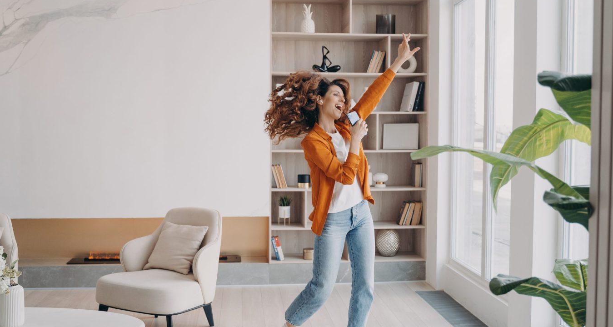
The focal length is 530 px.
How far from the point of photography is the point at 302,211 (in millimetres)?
4656

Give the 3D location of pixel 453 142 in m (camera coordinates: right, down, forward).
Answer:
(1.20, -0.17, 4.37)

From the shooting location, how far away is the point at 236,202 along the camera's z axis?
14.4 ft

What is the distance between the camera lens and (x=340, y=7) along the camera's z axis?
4.81 m

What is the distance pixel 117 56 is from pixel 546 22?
10.3 ft

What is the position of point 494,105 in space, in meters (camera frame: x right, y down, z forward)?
(1.27, -0.39, 3.62)

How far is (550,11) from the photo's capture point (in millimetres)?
2846

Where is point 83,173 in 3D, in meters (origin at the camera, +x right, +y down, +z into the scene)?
(-1.81, 0.08, 4.26)

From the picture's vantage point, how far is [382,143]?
4858 mm

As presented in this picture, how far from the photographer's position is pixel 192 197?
4.37 meters

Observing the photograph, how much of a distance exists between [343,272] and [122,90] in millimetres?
2381

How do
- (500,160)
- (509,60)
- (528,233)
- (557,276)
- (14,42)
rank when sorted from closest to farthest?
(500,160) < (557,276) < (528,233) < (509,60) < (14,42)

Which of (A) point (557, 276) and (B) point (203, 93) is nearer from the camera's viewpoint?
(A) point (557, 276)

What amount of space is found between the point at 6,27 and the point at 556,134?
166 inches

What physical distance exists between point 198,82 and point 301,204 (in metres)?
1.41

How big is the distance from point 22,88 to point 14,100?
115 mm

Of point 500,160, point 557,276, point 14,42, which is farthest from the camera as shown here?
point 14,42

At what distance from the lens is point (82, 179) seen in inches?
168

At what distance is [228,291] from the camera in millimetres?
4354

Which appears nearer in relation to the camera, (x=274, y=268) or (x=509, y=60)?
(x=509, y=60)

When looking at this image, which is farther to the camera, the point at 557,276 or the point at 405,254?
the point at 405,254

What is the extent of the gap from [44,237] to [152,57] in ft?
6.29

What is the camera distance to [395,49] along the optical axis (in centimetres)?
484
